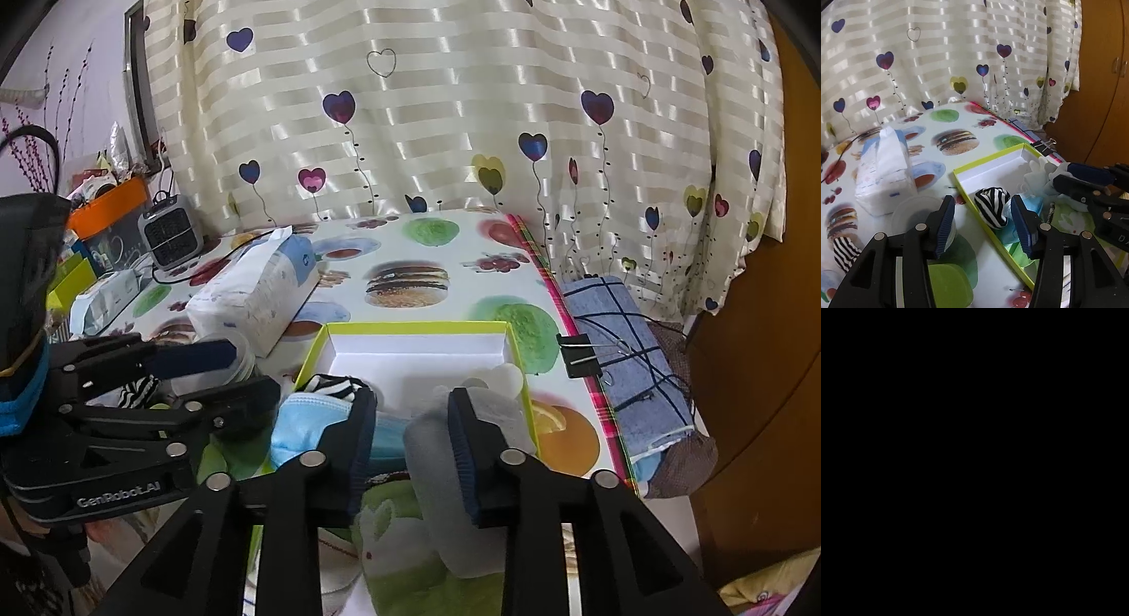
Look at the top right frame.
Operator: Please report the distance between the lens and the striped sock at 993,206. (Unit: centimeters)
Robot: 15.5cm
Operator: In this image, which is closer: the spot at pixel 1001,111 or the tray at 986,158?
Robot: the tray at 986,158
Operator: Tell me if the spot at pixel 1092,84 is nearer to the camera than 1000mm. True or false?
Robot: true
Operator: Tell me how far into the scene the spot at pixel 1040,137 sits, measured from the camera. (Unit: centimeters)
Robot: 69.5cm
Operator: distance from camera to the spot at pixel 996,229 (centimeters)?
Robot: 14.3cm
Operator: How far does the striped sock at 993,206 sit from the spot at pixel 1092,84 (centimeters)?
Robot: 88.5cm
